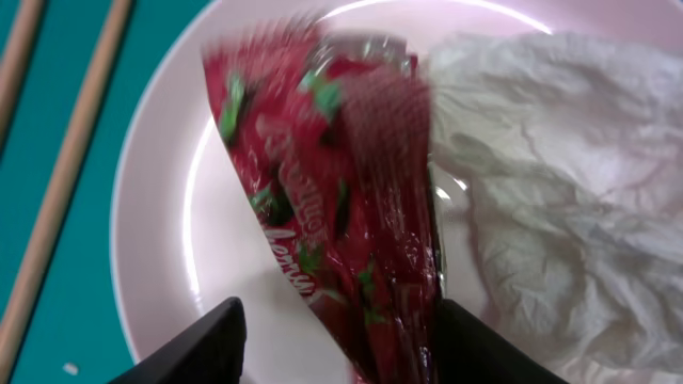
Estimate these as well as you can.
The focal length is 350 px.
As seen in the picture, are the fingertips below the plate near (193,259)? yes
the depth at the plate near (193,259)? 12.2 cm
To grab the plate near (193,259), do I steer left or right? left
